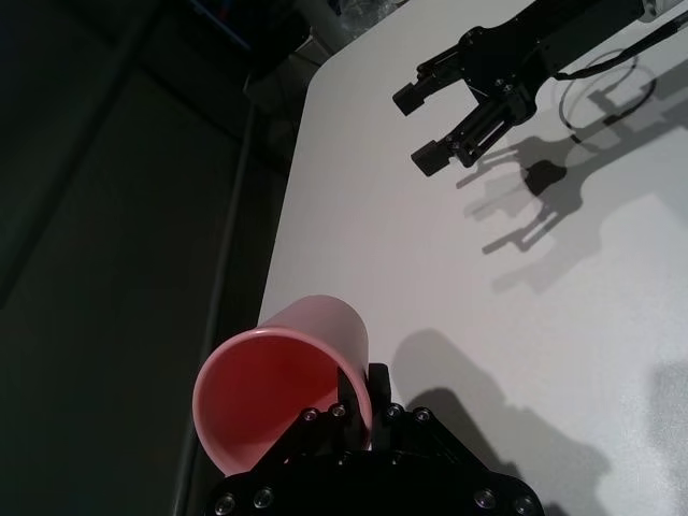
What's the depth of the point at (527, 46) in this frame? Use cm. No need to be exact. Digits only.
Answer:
25
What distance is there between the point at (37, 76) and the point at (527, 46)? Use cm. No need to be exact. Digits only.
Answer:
111
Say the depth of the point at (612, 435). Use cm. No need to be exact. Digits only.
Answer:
24
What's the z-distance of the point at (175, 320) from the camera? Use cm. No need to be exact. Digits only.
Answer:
99
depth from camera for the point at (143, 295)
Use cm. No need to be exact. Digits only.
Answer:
95
